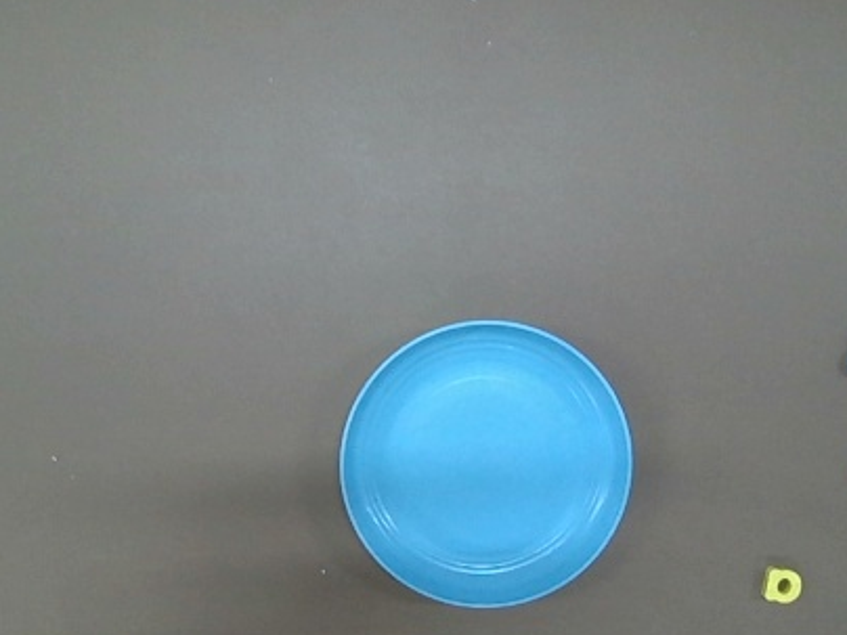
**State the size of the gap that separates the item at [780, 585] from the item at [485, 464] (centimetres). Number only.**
12

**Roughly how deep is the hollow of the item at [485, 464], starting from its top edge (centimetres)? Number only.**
2

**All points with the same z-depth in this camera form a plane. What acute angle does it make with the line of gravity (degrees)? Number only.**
88

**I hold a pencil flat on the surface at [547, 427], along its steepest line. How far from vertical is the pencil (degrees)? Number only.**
87

